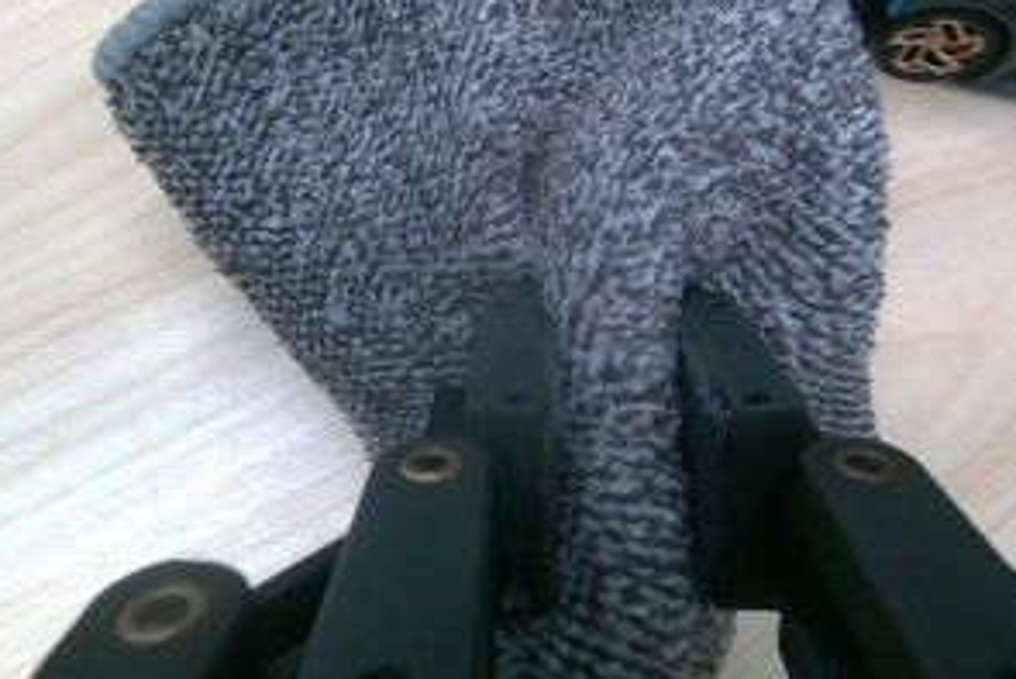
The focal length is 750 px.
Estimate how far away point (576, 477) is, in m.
0.08
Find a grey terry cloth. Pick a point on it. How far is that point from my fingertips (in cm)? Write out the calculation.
Where the fingertips would meet: at (594, 349), depth ≈ 11.4 cm
Grey terry cloth: at (477, 87), depth ≈ 9.5 cm
Ahead = object depth - fingertip depth = 9.5 - 11.4 = -1.9 cm
Right of the fingertips ≈ -1.6 cm
Down from the fingertips ≈ -3.5 cm
Straight-line distance = √(ahead² + right² + down²) = √((-1.9)² + (-1.6)² + (-3.5)²) = 4.3 cm
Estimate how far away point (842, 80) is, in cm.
9.4
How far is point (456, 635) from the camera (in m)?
0.05
